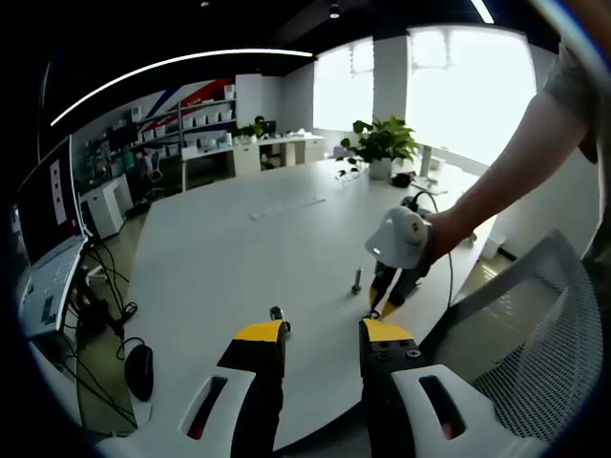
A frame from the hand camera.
Is the spot at (237, 298) nearer to the point the photo was taken from than the spot at (238, 269)? -> yes
Is the spot at (256, 194) nearer to the point the photo was taken from than the spot at (301, 334)? -> no
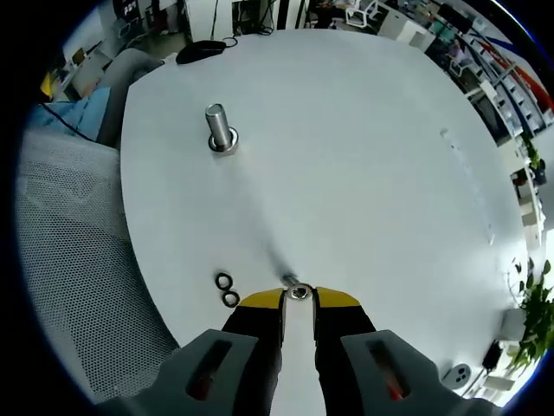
Is the round white table located at (363, 165) nearer to the point the photo was taken from than the small silver washer located at (298, 292)? -> no
Is the spot at (425, 308) nearer to the point the photo was taken from than the upright silver threaded stud located at (219, 127)? -> no
